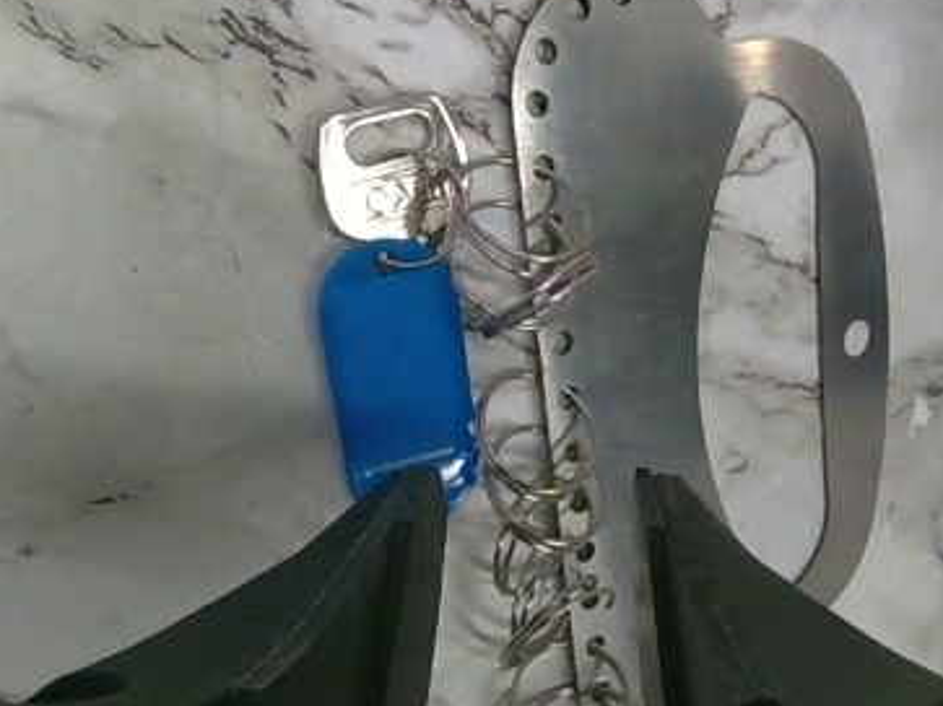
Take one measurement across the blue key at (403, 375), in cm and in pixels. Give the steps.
Actual size: about 2.2 cm
Endpoints: (330, 385), (467, 367)
Size in the image = sqrt((467 - 330)^2 + (385 - 367)^2) = 138 px
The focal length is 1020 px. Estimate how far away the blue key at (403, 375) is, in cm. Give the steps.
Depth = focal length * actual size / size in the image = 1020 * 2.2 / 138 = 16.3 cm
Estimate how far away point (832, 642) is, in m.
0.085
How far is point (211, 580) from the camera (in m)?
0.159
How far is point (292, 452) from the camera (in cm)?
16.1
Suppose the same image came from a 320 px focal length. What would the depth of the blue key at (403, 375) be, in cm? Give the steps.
Depth = focal length * actual size / size in the image = 320 * 2.2 / 138 = 5.1 cm
